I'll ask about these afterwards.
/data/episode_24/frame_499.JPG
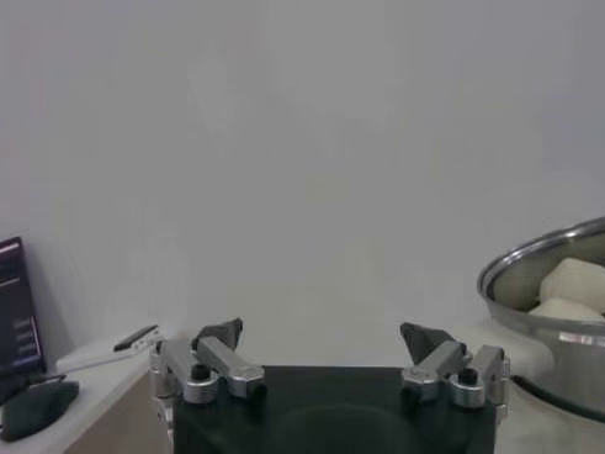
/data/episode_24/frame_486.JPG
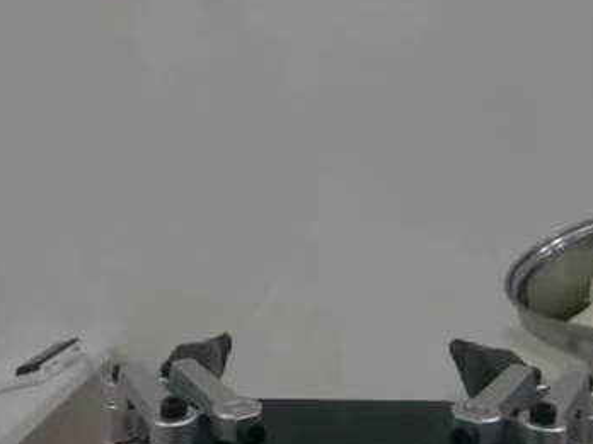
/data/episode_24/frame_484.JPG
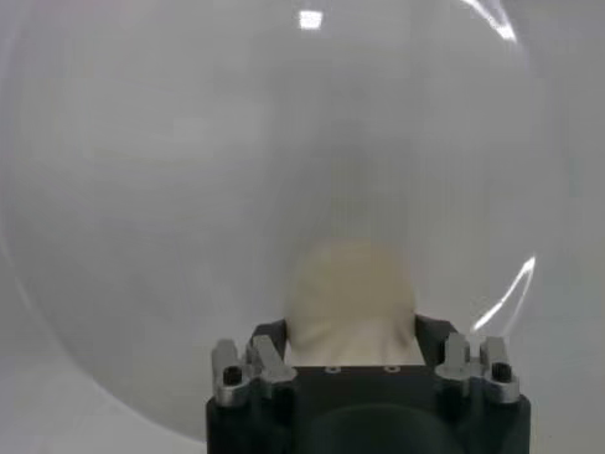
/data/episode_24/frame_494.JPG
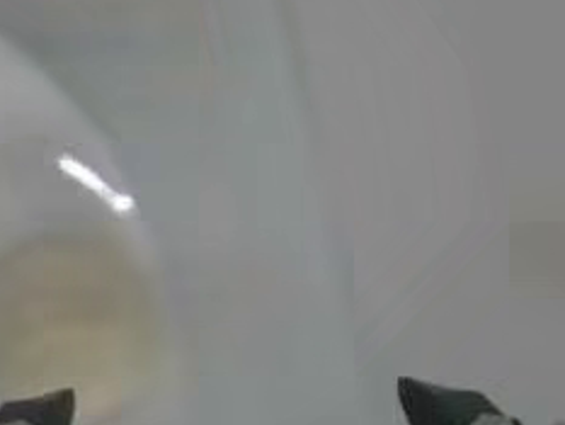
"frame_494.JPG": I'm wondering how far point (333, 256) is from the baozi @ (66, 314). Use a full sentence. The distance separating the baozi @ (66, 314) and point (333, 256) is roughly 24.3 cm.
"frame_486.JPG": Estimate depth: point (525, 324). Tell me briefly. The range from the camera to point (525, 324) is 36.1 cm.
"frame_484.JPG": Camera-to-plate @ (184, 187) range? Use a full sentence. The plate @ (184, 187) has a depth from the camera of 23.4 cm.
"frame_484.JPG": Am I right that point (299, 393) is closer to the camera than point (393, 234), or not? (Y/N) Y
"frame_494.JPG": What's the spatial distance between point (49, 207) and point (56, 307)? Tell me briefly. The distance separating point (49, 207) and point (56, 307) is roughly 4.6 cm.
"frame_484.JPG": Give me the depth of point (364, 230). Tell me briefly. Point (364, 230) appears at a camera distance of 25.4 cm.
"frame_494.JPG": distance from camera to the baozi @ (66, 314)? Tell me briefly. The baozi @ (66, 314) lies at roughly 36.6 cm from the camera.
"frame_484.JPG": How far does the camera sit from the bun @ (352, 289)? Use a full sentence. The picture puts the bun @ (352, 289) at a depth of 23.0 cm.
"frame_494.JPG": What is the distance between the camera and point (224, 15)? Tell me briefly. The distance between the lens and point (224, 15) is 53.8 cm.
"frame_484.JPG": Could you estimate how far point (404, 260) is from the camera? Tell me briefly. The depth at point (404, 260) is 26.0 cm.
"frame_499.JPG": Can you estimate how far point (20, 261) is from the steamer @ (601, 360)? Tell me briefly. The steamer @ (601, 360) and point (20, 261) are 87.3 cm apart.
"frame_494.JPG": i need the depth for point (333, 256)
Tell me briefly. Looking through the camera, point (333, 256) is about 56.7 cm away.
